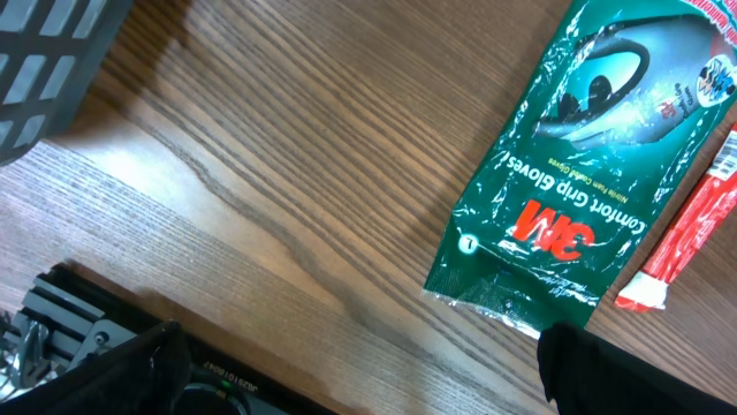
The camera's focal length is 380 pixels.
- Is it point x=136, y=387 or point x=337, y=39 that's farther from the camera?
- As for point x=136, y=387 and point x=337, y=39, the farther away is point x=337, y=39.
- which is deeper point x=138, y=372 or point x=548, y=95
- Between point x=138, y=372 and point x=548, y=95, the more distant from the lens is point x=548, y=95.
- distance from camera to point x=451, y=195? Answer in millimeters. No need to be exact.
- The camera sees point x=451, y=195 at a depth of 268 mm.
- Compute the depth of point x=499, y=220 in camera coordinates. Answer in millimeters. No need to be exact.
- The camera is separated from point x=499, y=220 by 260 mm.
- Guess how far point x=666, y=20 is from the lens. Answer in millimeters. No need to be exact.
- Measured from the camera, point x=666, y=20 is 221 mm away.
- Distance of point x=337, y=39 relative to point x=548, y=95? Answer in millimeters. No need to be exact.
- The distance of point x=548, y=95 from point x=337, y=39 is about 139 mm.
